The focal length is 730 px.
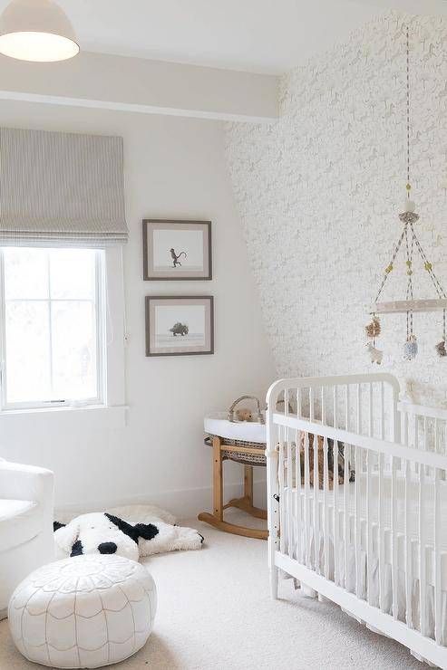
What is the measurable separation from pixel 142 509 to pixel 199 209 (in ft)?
5.55

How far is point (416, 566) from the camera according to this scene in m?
2.17

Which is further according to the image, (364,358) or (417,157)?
(364,358)

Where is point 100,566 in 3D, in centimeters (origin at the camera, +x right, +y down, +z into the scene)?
(-44, 83, 262)

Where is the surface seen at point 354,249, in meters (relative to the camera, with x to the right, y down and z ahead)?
(0.58, -0.38, 3.24)

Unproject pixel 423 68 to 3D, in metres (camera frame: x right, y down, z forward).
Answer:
(0.68, -0.91, 2.48)

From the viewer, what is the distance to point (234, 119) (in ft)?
11.5

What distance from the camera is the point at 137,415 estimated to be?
4.05m

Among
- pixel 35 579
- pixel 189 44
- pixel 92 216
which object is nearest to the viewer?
pixel 35 579

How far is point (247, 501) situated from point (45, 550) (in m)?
1.47

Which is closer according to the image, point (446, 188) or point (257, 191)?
point (446, 188)

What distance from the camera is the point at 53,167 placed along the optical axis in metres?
3.74

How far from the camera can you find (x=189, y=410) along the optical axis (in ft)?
13.7

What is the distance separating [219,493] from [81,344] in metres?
1.10

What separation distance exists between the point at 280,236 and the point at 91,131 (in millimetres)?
1151

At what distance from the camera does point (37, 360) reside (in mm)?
3854

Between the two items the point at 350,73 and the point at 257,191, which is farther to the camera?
the point at 257,191

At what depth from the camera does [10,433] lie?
376 centimetres

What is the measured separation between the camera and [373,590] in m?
2.37

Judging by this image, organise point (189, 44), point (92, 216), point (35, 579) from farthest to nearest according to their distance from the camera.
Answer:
point (92, 216)
point (189, 44)
point (35, 579)

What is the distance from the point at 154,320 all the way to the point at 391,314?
1440mm

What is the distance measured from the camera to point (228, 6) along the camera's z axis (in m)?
2.73

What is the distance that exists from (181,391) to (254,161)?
1341 mm
